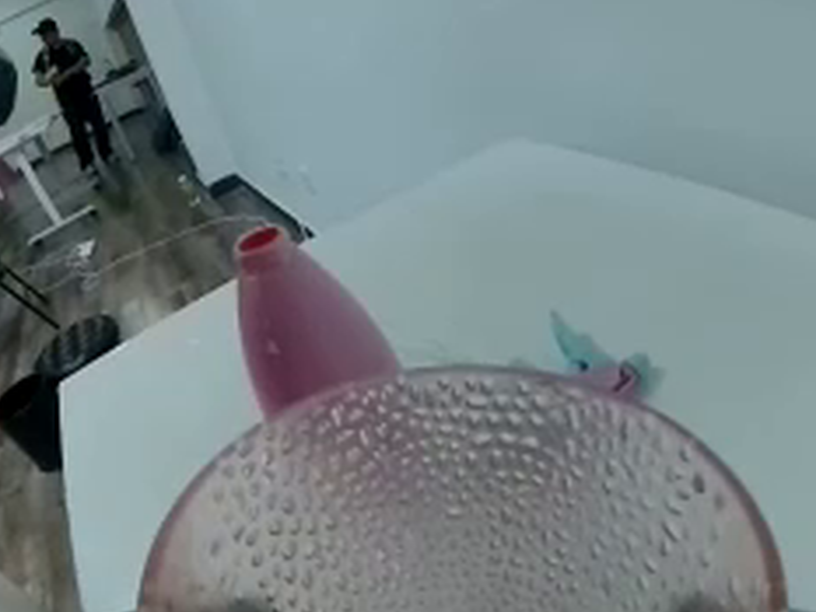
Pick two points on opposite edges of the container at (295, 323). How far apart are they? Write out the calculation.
Physical size ≈ 5.8 cm
Edge pixels: (241, 331), (349, 290)
Size in the image = √((349 - 241)² + (331 - 290)²) = 116 px
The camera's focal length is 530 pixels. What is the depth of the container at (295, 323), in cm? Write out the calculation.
Depth = focal length · physical size / size in the image = 530 · 5.8 / 116 = 26.5 cm
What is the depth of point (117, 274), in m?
2.602
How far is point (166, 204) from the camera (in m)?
3.260
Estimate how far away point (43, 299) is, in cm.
256.4
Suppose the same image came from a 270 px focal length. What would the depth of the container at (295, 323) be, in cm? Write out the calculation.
Depth = focal length · physical size / size in the image = 270 · 5.8 / 116 = 13.5 cm
